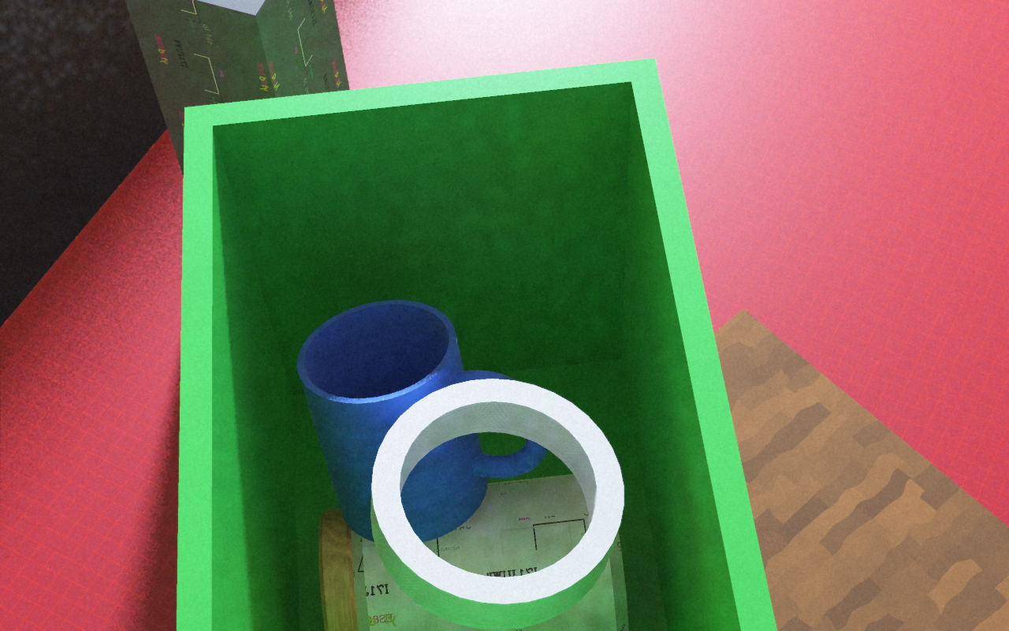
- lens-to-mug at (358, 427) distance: 642 mm.
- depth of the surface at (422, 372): 705 mm.
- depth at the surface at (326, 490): 805 mm.
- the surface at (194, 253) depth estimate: 621 mm.
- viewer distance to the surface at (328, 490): 804 mm.
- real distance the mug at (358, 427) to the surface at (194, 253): 96 mm.
